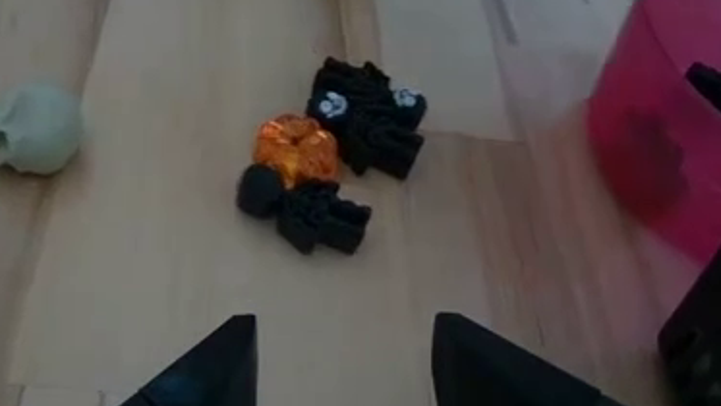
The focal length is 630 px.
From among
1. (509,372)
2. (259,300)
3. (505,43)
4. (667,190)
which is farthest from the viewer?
(505,43)

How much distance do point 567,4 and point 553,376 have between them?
0.23m

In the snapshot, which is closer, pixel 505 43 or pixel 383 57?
pixel 383 57

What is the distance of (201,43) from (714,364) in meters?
0.17

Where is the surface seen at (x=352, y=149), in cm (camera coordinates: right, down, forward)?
(-0.3, -1.5, 18.4)

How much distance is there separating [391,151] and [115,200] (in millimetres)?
78

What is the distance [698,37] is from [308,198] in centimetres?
16.6

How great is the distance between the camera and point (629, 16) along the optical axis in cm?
20.0

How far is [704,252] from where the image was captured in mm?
195

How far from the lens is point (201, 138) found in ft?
0.58

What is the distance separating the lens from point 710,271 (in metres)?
0.15

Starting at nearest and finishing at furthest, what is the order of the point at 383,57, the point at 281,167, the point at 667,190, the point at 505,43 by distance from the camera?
the point at 281,167 < the point at 667,190 < the point at 383,57 < the point at 505,43

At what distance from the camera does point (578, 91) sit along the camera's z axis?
0.782 ft

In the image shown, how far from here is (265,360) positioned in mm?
142

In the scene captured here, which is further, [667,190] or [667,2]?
[667,2]

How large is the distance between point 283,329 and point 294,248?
0.02m

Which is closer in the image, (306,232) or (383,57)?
(306,232)

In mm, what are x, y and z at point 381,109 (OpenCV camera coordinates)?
(5, -28, 190)

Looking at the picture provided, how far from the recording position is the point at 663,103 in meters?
0.18

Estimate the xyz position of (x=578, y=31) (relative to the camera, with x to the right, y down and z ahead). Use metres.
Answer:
(0.085, -0.067, 0.263)

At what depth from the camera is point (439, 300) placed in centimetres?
16.5

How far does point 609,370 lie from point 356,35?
0.441 ft

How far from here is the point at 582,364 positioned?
16.5cm
